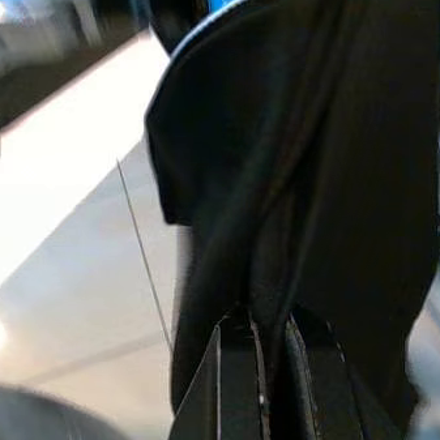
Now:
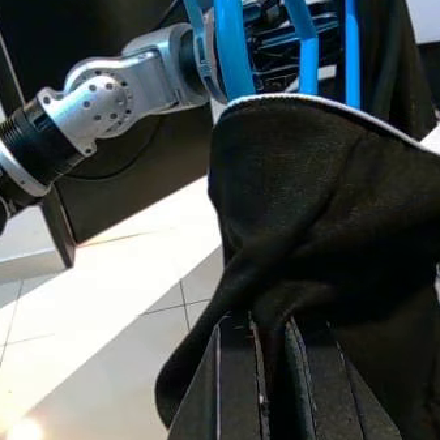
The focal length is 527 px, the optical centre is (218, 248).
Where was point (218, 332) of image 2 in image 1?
on the gripper
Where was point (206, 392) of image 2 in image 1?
on the gripper
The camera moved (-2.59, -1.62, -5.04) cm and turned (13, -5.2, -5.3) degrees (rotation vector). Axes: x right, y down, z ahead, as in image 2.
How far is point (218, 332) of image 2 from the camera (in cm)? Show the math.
Same point in image 1: it moves with the camera, so can't triangulate
Depth by eye ~ 8.8 cm
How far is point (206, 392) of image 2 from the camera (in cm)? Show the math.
Same point in image 1: it moves with the camera, so can't triangulate
Depth by eye ~ 7.7 cm
